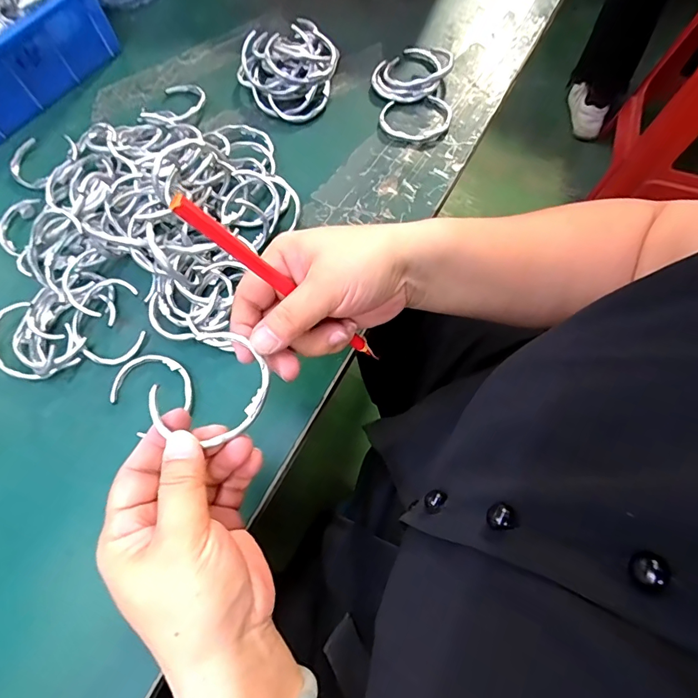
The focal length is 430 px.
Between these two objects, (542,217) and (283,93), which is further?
(283,93)

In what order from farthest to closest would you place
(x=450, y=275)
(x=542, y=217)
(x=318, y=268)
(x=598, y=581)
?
1. (x=542, y=217)
2. (x=450, y=275)
3. (x=318, y=268)
4. (x=598, y=581)

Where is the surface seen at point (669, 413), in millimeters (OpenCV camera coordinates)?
(119, 24, 161)

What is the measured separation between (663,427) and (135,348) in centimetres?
33.8

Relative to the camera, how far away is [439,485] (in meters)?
0.220

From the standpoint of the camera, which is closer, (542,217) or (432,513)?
(432,513)

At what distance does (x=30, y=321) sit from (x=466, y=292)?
333 mm

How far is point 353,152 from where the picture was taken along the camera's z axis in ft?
1.326

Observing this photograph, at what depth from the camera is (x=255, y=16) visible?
46.9 centimetres

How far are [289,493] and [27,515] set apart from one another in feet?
2.165

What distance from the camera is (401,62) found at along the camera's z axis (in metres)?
0.439

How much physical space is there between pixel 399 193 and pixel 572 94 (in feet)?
4.369

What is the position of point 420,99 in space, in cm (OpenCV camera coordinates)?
(7.0, -24.2, 42.0)

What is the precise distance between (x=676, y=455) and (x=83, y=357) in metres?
0.374

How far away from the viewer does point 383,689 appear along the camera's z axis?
179 millimetres

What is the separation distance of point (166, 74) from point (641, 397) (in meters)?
0.514

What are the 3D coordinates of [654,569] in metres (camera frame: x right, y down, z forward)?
(0.094, 0.067, 0.132)

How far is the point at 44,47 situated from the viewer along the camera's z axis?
407 mm

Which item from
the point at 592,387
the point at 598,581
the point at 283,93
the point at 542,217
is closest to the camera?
the point at 598,581

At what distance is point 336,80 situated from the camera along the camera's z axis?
1.434 ft

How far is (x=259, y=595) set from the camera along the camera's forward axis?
212 millimetres

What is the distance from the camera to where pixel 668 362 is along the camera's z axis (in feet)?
0.560

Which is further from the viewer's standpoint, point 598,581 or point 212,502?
point 212,502
